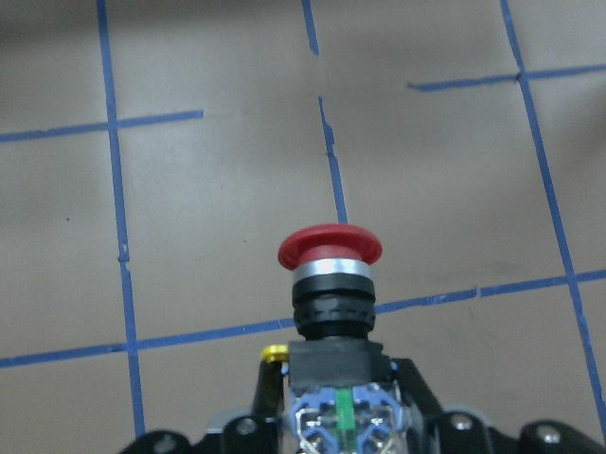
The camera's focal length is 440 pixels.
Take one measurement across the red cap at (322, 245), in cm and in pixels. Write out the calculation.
Actual size ≈ 3.8 cm
Endpoints: (280, 248), (379, 242)
Apparent size = sqrt((379 - 280)^2 + (248 - 242)^2) = 99 px
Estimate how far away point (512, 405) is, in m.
0.455
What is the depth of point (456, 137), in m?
0.500
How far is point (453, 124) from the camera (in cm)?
50.3
